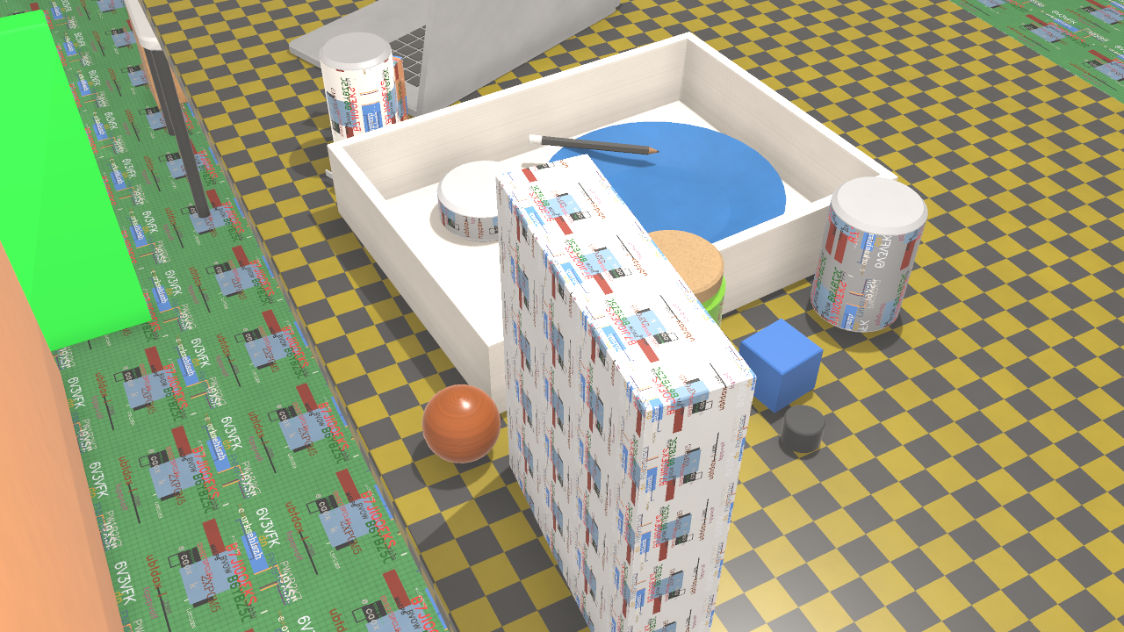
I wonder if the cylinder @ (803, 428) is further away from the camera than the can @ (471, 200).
nope
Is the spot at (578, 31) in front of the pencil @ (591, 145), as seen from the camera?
nope
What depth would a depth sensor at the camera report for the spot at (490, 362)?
around 30.6in
